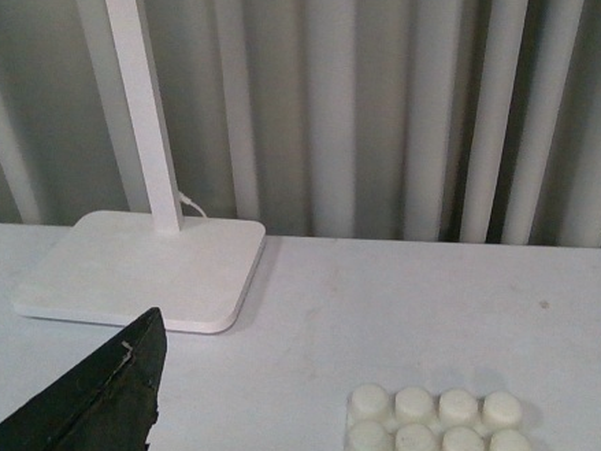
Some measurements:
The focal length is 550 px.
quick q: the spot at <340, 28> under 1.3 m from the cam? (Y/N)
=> Y
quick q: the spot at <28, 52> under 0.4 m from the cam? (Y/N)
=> N
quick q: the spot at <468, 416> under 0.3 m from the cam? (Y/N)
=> N
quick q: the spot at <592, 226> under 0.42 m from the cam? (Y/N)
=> N
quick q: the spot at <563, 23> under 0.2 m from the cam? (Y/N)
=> N
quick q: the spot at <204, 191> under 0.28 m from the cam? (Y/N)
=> N
